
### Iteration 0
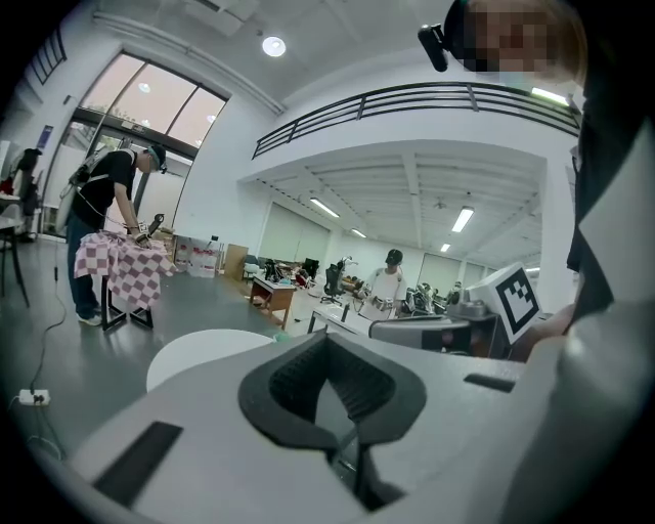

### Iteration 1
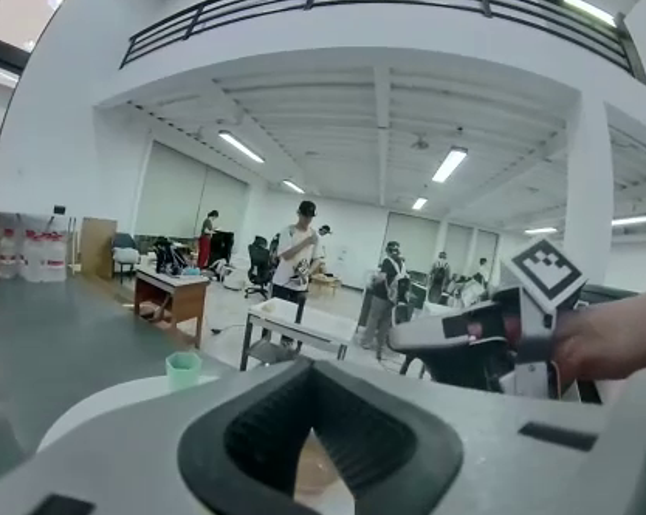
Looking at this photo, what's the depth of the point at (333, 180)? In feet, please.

It's roughly 15.9 ft from the lens.

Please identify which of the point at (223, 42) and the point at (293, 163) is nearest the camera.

The nearer one is the point at (223, 42).

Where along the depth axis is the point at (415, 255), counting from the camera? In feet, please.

It's about 16.2 ft away.

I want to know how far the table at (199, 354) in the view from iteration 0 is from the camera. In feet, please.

It's about 1.2 ft away.

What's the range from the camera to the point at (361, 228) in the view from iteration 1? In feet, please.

The point at (361, 228) in the view from iteration 1 sits about 16.4 ft away.

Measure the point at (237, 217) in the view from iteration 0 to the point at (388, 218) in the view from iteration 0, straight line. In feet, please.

About 13.7 ft.

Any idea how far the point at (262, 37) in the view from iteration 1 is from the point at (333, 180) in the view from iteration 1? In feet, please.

My estimate is 11.5 ft.

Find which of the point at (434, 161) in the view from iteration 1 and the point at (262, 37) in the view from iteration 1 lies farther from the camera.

The point at (434, 161) in the view from iteration 1 is further.

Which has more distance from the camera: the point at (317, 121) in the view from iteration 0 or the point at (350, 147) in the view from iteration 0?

The point at (317, 121) in the view from iteration 0 is further away.

